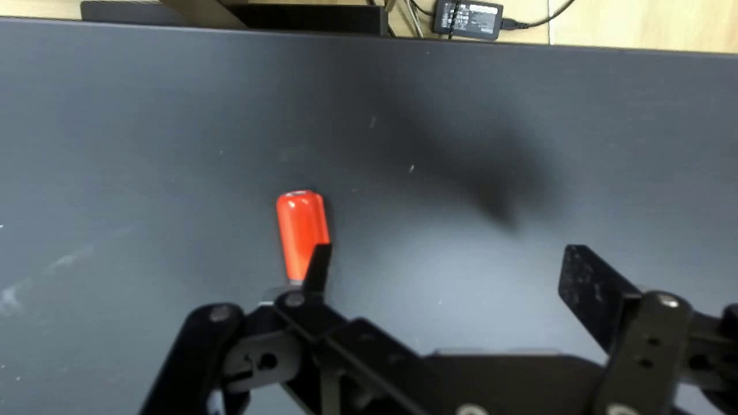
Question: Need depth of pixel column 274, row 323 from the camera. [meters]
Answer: approximately 0.112 m

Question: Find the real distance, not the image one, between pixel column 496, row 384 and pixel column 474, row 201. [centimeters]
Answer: approximately 12.2 cm

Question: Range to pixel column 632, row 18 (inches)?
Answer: approximately 41.0 in

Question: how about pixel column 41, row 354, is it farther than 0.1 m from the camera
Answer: yes

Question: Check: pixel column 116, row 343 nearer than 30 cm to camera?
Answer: yes

